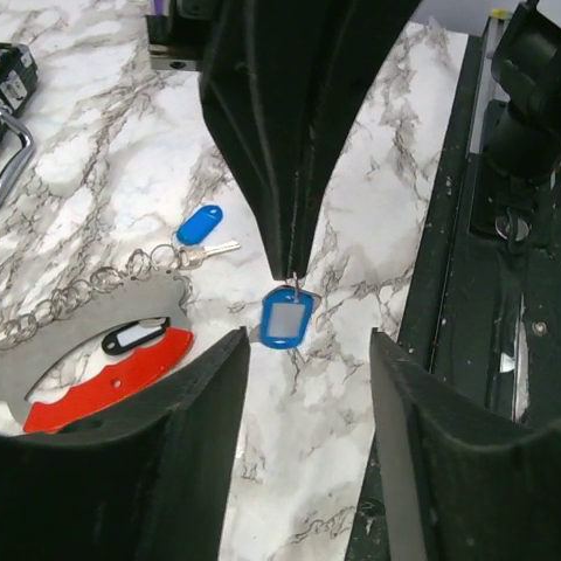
Operator: Please estimate the fingertips' distance from the blue tag at pixel (206, 219). Report lengths in inches. Leave out the unit.
Robot: 10.7
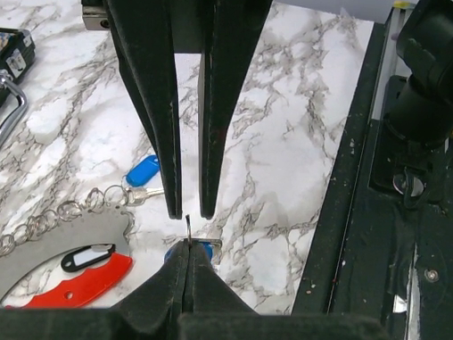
Operator: Please estimate the fingertips' distance from the blue-tagged key at pixel (146, 169). Report lengths in inches. Leave out the unit.
Robot: 9.3
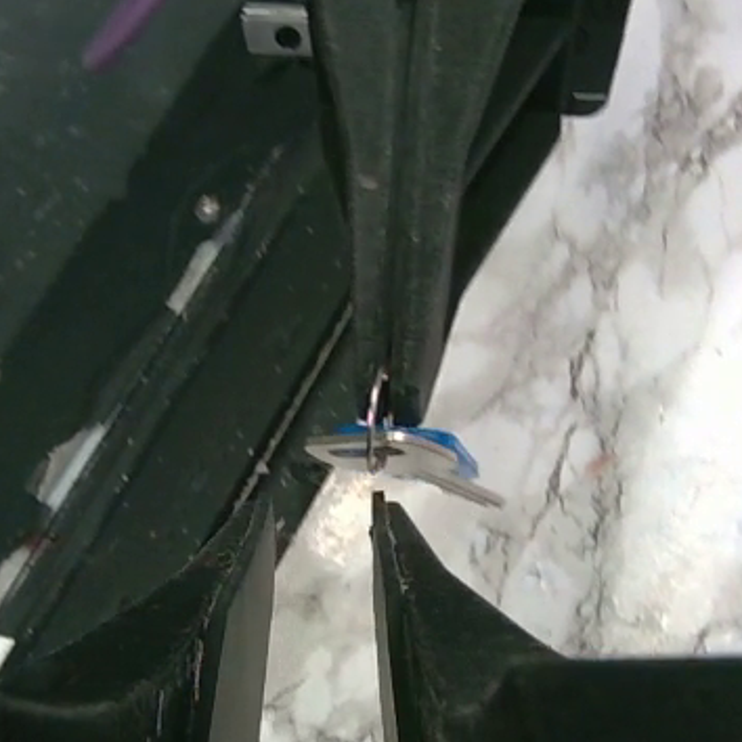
Operator: Please estimate the fingertips' distance from the blue-tagged key at pixel (418, 453). Report lengths in inches. Leave out the unit.
Robot: 0.9
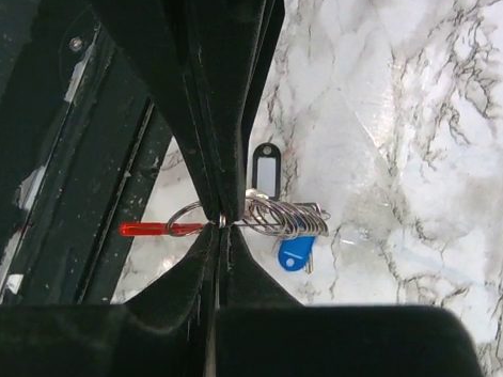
Operator: Please estimate the fingertips' distance from the blue tag at pixel (295, 250). Report lengths in inches. Leave out the unit.
Robot: 6.8
